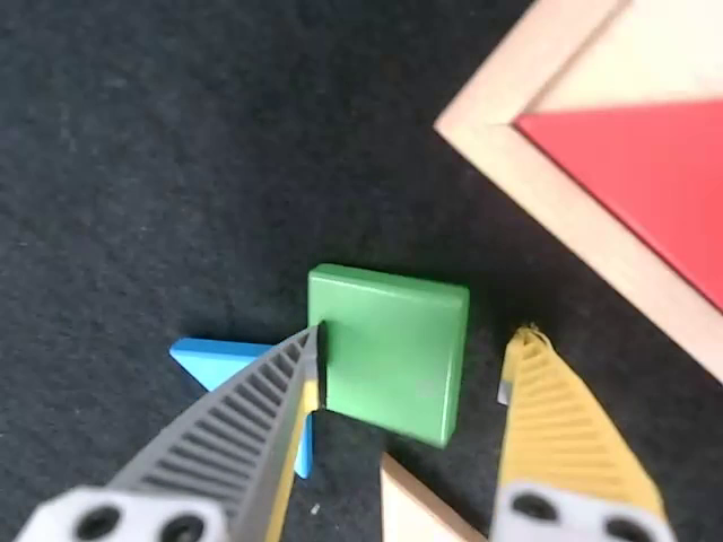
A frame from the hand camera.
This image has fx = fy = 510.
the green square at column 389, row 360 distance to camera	0.112 meters.
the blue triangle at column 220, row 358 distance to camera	0.116 meters.
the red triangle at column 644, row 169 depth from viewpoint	0.093 meters.
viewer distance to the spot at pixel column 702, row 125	0.089 meters.
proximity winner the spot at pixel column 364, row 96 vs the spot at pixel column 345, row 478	The spot at pixel column 364, row 96.
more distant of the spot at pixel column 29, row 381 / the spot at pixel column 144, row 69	The spot at pixel column 29, row 381.
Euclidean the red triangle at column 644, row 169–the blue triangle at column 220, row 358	0.093 meters.
